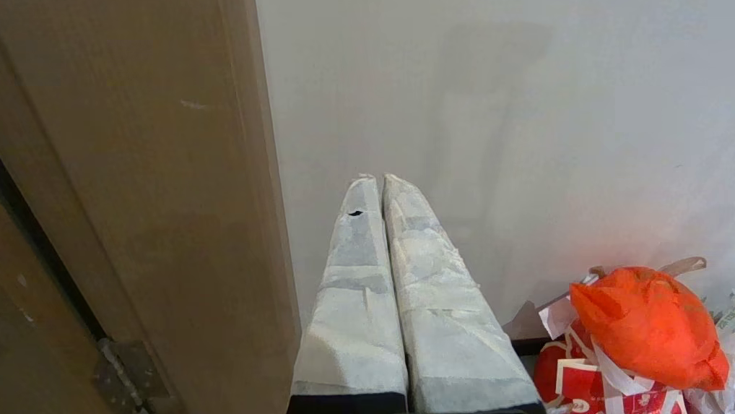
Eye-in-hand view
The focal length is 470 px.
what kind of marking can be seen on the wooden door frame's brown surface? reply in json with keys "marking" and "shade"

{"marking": "small scuff", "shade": "light"}

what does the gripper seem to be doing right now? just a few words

nothing clear, it's closed and empty

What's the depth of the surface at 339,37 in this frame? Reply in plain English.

The distance between the lens and the surface at 339,37 is 54.3 cm.

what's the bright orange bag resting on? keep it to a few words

a pile of red and white bags or packaging

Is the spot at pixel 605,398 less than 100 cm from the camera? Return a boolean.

true

